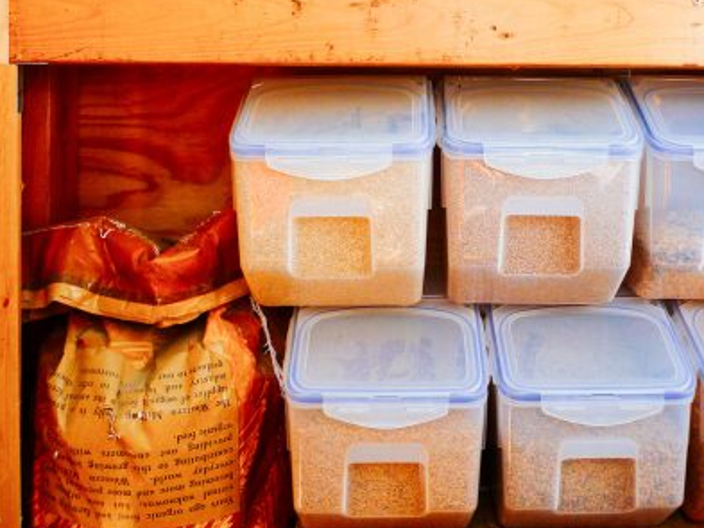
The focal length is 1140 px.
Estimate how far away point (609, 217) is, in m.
1.306
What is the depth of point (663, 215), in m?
1.341
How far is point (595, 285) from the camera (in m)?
1.343
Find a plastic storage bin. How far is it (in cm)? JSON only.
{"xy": [334, 188], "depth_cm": 129.0}
